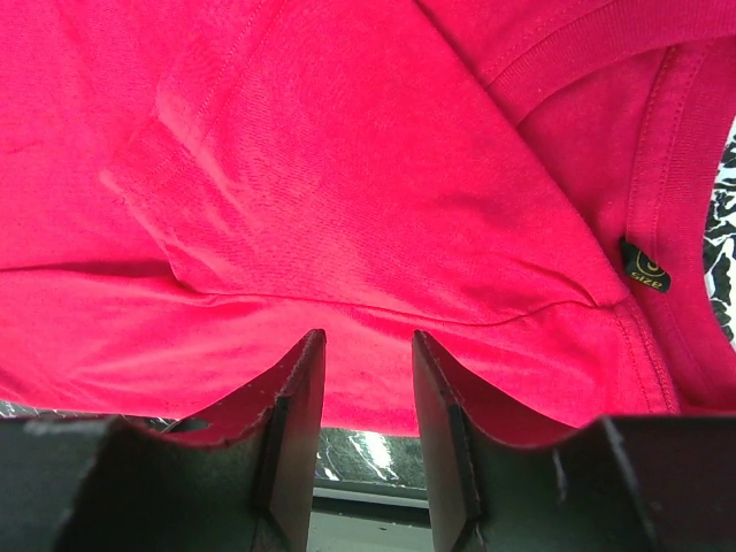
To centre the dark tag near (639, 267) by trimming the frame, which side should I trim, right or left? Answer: Left.
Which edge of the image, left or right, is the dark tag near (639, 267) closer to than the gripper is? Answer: Right.
